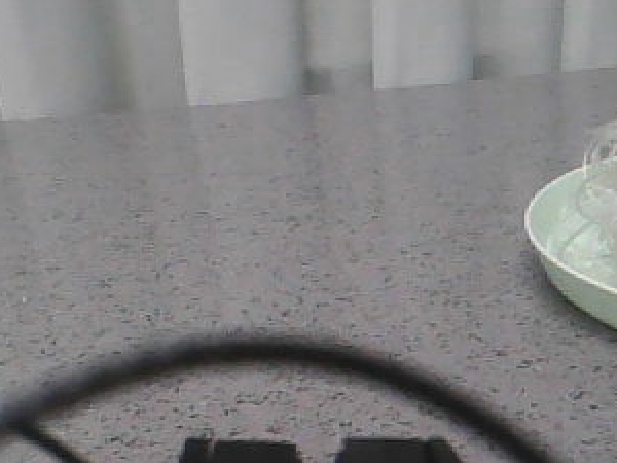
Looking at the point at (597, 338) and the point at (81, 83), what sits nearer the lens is the point at (597, 338).
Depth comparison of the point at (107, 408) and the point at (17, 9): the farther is the point at (17, 9).
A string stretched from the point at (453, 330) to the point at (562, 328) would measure four centimetres.
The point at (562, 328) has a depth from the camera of thirty-four centimetres.
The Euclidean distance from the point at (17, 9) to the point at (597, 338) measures fifty centimetres.
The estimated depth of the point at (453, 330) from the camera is thirty-five centimetres.
